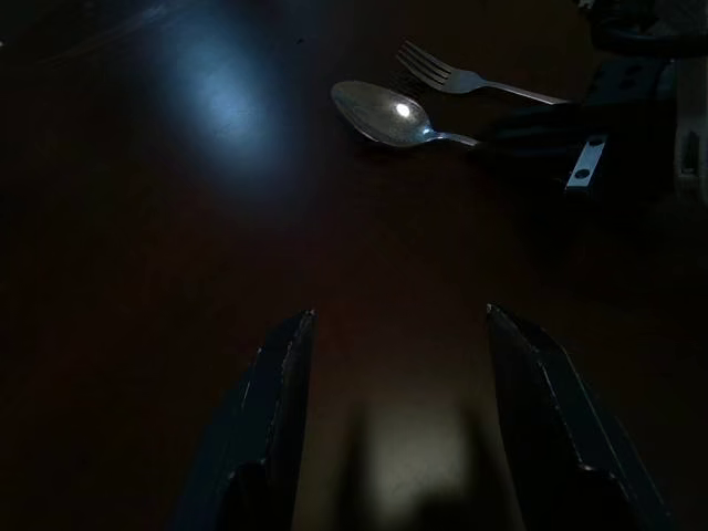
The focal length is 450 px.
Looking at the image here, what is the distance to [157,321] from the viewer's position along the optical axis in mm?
216

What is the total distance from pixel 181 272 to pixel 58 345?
6.4cm

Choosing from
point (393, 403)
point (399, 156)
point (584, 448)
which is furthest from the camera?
point (399, 156)

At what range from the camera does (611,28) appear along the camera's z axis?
15.6 cm

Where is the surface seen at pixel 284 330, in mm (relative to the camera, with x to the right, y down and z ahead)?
(-15, 14, 95)

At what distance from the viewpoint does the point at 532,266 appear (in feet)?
0.698

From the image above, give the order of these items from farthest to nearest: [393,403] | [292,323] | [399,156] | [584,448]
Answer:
[399,156], [393,403], [292,323], [584,448]

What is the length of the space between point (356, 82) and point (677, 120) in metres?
0.165

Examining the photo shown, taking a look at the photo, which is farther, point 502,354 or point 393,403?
point 393,403

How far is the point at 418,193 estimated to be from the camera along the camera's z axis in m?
0.243

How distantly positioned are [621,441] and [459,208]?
0.177 metres

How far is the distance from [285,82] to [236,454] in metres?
0.279

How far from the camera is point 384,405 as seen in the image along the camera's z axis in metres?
0.184

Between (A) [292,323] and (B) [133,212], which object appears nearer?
(A) [292,323]

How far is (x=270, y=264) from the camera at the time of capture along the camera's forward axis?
0.228m

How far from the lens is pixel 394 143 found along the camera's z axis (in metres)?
0.260

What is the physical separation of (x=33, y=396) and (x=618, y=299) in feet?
0.853

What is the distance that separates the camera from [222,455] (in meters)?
0.067

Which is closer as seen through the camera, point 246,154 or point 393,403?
point 393,403

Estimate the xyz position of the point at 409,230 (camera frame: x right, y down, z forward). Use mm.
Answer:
(26, -18, 231)

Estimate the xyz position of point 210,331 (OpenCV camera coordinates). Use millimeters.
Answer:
(-69, 31, 211)

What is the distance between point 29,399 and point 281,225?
137 millimetres

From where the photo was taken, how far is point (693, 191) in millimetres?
172
